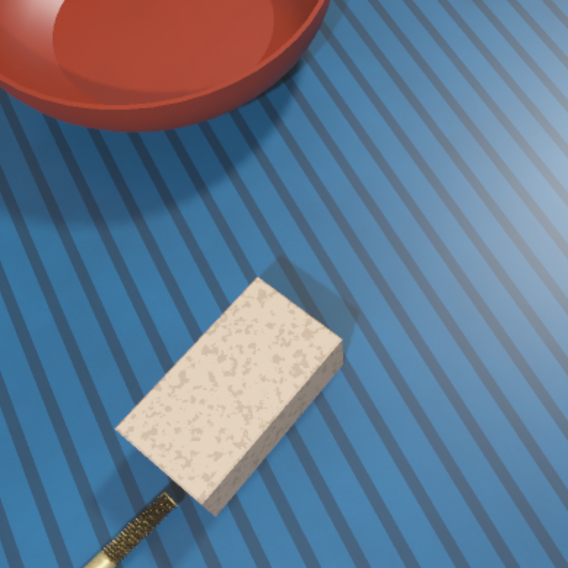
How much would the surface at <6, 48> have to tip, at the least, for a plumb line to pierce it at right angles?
Approximately 45 deg
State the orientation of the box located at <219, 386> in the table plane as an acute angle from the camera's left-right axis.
Approximately 49 deg
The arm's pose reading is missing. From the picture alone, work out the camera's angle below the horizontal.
Approximately 64 deg
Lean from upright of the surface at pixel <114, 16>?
Approximately 90 deg
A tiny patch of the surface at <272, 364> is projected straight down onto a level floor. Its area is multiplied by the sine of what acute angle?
Approximately 90 deg
